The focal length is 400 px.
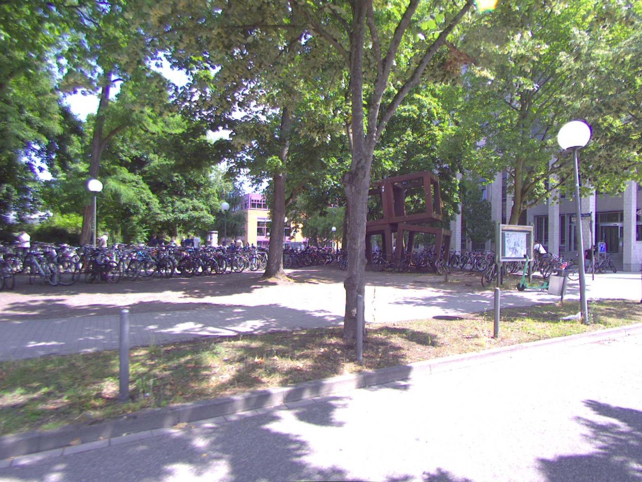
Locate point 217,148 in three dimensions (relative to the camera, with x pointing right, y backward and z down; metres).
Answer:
(-3.05, -11.75, -2.62)

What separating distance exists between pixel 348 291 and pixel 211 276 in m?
8.83

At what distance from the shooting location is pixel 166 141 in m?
11.3

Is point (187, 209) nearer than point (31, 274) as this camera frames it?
No

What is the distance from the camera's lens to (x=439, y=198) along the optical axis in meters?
22.4

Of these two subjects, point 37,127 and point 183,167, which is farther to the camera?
point 37,127

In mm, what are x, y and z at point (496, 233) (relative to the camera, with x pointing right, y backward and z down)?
(6082, -13505, -234)

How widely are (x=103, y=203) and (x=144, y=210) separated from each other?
5704 millimetres

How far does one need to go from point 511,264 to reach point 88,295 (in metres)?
18.9

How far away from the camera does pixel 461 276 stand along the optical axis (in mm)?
15299

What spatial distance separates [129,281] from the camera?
1179 centimetres

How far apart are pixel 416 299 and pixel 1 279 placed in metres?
10.8

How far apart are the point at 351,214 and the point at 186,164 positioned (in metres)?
8.64

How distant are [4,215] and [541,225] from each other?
45.3m

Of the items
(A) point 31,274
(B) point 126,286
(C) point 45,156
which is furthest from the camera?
(C) point 45,156

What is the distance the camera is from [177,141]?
11.5m

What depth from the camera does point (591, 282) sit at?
1486 cm

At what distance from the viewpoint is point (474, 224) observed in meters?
38.5

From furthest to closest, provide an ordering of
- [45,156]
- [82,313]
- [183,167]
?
[45,156], [183,167], [82,313]

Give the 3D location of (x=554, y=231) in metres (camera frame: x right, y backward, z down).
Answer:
(19.22, -31.94, -0.75)

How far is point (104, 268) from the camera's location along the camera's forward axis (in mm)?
12347

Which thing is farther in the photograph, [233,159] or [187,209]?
[187,209]

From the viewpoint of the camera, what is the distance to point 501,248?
13697mm
